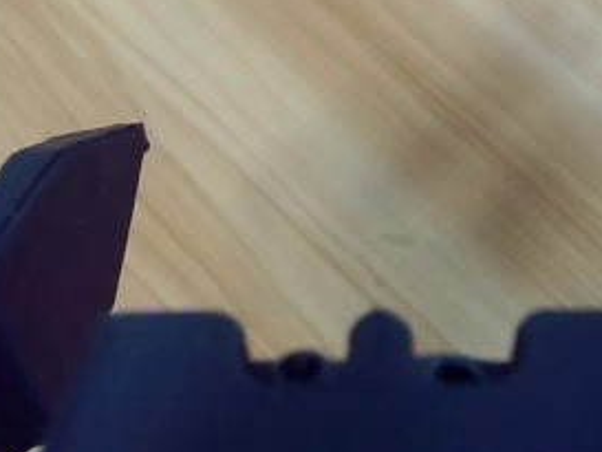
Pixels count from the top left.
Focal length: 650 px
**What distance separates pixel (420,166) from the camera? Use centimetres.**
28.2 cm

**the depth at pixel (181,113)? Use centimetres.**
31.0 cm

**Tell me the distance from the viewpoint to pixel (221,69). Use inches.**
12.2 in

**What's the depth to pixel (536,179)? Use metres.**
0.270 m

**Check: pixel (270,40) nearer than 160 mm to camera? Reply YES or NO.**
NO

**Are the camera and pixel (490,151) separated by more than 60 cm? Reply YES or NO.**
NO

